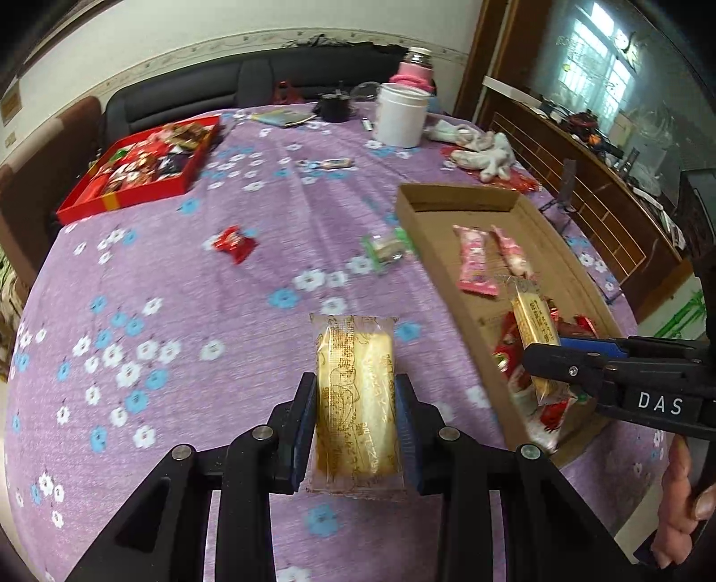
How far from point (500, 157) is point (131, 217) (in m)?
0.59

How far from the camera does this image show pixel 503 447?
0.569 ft

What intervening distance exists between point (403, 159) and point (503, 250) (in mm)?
218

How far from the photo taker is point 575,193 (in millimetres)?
696

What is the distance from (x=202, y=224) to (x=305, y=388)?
25.5 centimetres

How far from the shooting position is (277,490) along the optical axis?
0.208 ft

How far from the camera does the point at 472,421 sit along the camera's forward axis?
0.605ft

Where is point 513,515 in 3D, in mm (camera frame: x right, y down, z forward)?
(42, 54, 48)

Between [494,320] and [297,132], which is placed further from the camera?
[297,132]

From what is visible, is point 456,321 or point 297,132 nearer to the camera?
point 456,321

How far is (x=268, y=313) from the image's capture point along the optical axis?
218 mm

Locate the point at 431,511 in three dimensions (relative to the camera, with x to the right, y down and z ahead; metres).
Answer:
(0.053, 0.140, 0.146)

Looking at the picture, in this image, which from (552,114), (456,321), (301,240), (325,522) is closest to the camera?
(325,522)

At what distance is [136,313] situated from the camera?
19.9cm

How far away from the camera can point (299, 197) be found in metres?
0.30

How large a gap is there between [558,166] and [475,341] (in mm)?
1033

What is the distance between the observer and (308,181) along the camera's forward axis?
316mm
